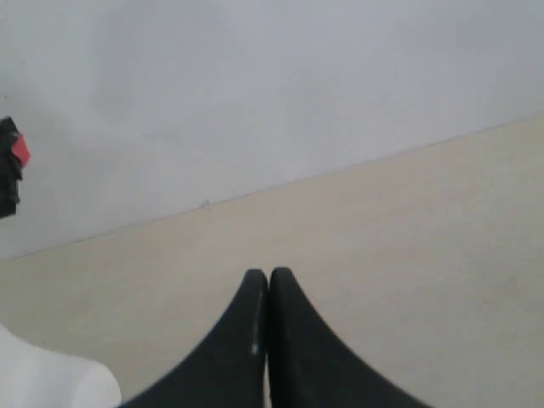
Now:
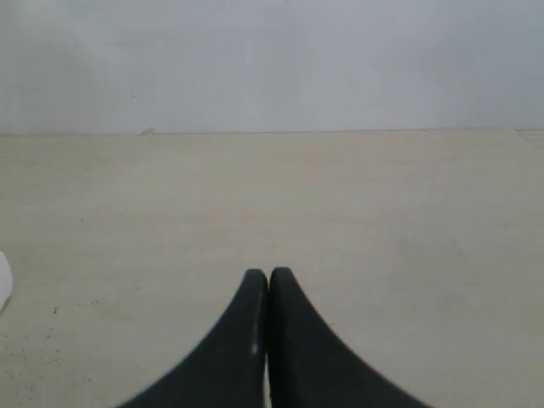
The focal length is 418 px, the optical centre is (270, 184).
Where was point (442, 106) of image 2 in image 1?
[491, 105]
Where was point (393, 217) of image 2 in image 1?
[470, 241]
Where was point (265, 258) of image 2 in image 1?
[349, 317]
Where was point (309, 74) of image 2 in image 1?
[345, 113]
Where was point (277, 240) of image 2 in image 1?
[356, 294]
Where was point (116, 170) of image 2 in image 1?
[190, 252]
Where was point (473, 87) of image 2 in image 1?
[519, 78]
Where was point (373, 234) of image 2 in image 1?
[453, 266]
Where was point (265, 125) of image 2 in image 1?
[315, 170]
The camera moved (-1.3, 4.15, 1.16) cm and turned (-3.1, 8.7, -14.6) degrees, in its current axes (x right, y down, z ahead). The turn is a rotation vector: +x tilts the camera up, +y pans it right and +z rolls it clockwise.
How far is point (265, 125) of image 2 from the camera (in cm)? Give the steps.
In image 1: (315, 170)
Lens distortion: small
With the camera's turn undone = (315, 170) rotated by (3.1, -8.7, 14.6) degrees = (257, 151)
Disparity in y = 151 − 125 = 26 px
Pixels from centre = 151 − 184 = -33 px
Depth = (focal length × move down − pixels from centre × move ahead) ÷ disparity = (418 × 4.15 − (-33) × 1.16) ÷ 26 = (1734.7 − (-38.28)) ÷ 26 = 1772.98 ÷ 26 = 68.2 cm
